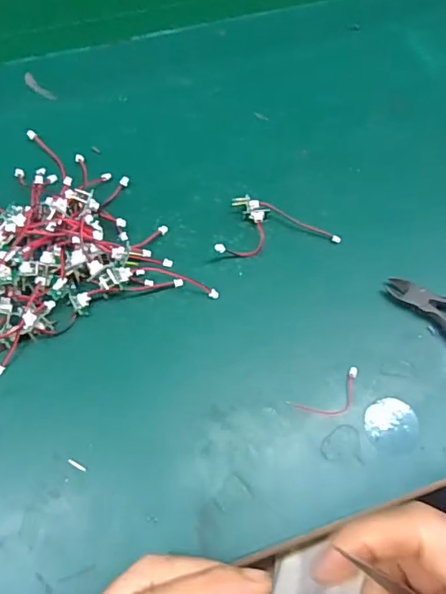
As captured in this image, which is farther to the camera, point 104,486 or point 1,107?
point 1,107

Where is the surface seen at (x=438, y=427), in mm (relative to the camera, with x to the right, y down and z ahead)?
(117, 70, 277)

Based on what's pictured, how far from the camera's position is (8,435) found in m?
0.266

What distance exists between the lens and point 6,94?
35.5 centimetres

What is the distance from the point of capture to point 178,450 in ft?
0.874

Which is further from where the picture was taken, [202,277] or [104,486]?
[202,277]

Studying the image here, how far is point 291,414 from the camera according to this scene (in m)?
0.274

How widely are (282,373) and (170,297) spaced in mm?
78

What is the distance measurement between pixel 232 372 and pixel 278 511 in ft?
0.245

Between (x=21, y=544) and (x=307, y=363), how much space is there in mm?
168

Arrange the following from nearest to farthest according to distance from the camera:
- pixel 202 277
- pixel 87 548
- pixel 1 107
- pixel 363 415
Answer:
pixel 87 548 < pixel 363 415 < pixel 202 277 < pixel 1 107

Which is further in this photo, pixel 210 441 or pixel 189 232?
pixel 189 232

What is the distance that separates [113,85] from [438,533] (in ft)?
1.103

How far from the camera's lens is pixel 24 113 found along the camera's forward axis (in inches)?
13.69

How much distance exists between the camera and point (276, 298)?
0.302 m

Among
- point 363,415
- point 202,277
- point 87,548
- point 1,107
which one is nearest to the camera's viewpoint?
point 87,548

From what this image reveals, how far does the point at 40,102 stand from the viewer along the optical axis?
1.159 ft

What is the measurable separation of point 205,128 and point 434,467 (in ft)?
0.831

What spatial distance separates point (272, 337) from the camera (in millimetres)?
291

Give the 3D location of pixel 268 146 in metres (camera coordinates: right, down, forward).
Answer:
(0.031, -0.101, 0.348)

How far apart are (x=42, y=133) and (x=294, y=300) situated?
0.198 metres

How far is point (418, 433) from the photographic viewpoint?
0.274 metres

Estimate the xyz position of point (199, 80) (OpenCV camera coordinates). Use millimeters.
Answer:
(-17, -155, 371)
